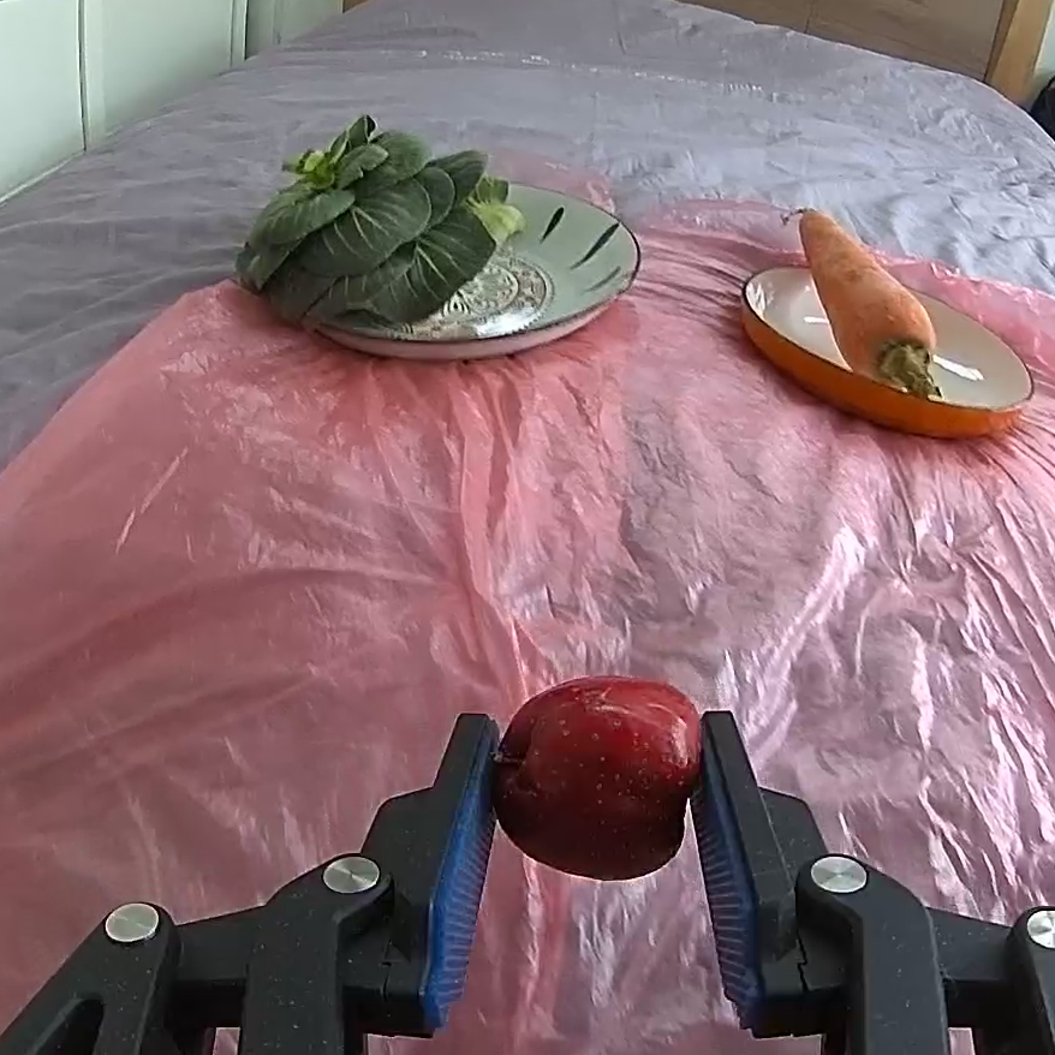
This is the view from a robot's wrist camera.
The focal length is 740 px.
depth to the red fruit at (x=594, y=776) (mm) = 101
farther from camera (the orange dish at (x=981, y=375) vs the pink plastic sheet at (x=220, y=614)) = orange dish
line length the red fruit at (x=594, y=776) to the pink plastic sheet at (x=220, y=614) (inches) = 5
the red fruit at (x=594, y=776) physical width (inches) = 1
